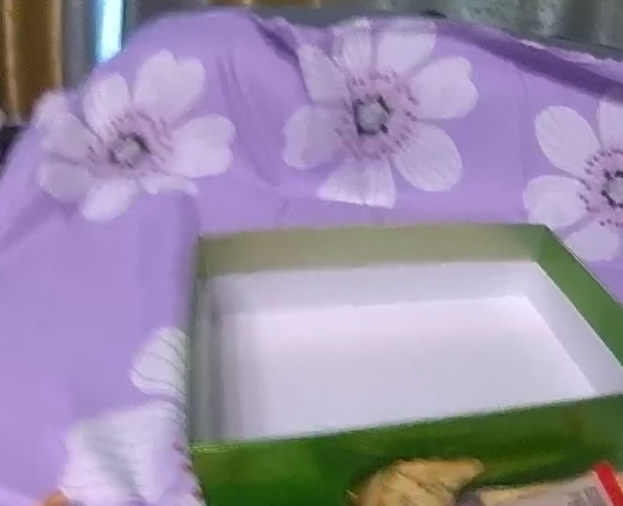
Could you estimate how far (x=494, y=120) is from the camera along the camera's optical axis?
62.6 centimetres

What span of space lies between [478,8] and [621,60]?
0.497 metres

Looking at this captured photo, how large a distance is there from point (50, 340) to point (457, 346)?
30.8 cm

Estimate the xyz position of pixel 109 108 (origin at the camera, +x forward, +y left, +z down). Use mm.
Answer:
(683, 256, -188)

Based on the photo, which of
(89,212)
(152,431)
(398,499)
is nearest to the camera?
(398,499)

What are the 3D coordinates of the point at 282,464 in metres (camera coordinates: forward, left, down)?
(0.246, 0.015, 0.093)

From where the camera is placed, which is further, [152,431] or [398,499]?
[152,431]

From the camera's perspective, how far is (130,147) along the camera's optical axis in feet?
2.220

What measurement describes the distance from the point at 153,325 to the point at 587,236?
448 millimetres

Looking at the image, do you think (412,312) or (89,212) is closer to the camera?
(412,312)

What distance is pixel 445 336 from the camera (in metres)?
0.417

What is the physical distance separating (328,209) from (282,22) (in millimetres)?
219

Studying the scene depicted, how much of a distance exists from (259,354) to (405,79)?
15.10 inches

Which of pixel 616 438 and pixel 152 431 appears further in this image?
pixel 152 431

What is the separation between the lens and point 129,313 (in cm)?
43.3

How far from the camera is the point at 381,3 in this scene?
3.249 ft

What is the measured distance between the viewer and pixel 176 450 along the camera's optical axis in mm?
317

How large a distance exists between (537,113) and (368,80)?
195 mm

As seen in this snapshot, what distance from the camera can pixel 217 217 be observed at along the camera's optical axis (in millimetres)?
581

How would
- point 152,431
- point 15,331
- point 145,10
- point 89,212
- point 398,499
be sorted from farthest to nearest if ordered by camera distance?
point 145,10 → point 89,212 → point 15,331 → point 152,431 → point 398,499

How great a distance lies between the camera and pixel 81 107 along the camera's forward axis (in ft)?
2.232

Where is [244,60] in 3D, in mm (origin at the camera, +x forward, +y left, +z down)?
(661, 86, -231)

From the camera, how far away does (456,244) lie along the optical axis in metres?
0.433
